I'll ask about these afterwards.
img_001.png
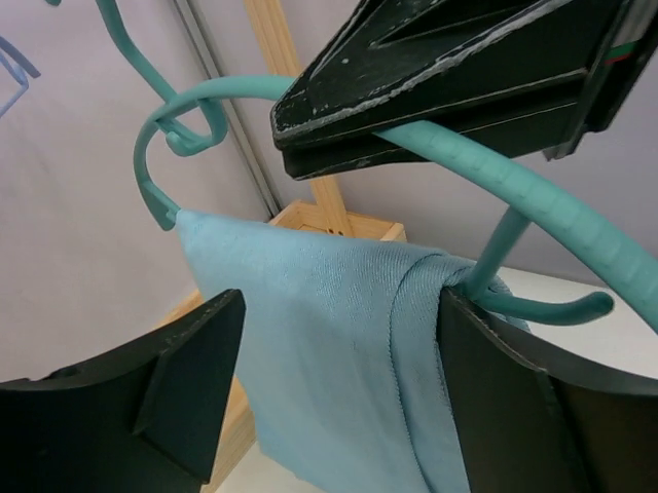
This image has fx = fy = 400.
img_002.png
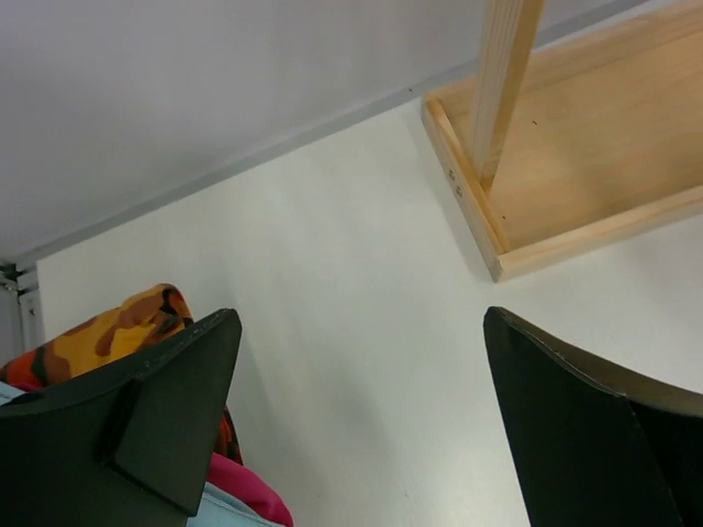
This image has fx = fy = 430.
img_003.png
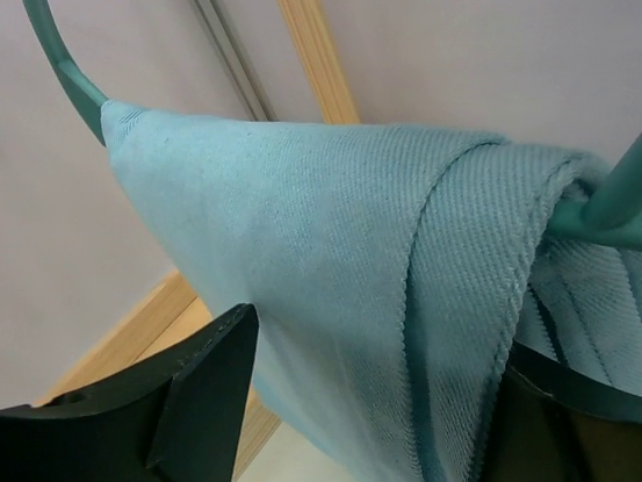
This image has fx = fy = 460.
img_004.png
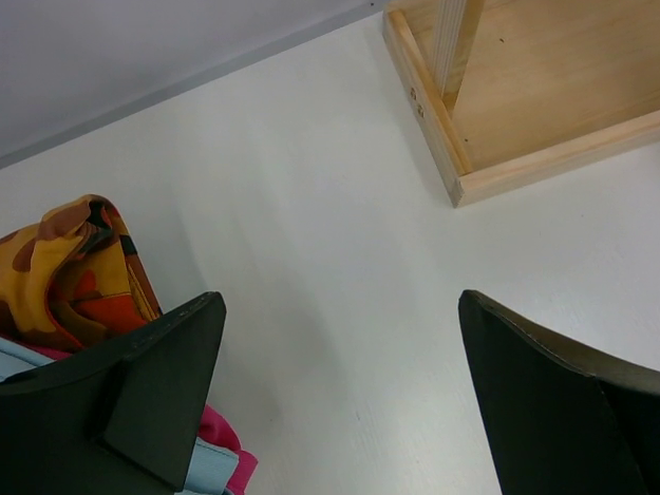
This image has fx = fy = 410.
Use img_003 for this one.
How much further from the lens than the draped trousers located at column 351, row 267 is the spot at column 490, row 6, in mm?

309mm.

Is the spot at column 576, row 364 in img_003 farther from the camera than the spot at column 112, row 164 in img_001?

No.

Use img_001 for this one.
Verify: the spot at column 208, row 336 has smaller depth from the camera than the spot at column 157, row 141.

Yes.

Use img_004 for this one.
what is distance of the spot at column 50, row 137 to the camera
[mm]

534mm.

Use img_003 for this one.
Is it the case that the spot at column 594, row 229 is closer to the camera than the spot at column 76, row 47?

Yes.

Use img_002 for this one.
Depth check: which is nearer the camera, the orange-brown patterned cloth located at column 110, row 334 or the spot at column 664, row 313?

The orange-brown patterned cloth located at column 110, row 334.

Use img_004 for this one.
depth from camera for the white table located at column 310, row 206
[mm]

459mm.

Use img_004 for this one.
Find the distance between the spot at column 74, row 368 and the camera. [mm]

81mm.

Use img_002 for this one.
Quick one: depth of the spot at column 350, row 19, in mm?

467mm.

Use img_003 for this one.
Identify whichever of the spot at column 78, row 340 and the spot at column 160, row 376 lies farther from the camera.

The spot at column 78, row 340.

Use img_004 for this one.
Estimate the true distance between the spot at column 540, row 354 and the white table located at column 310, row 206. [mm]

384mm.

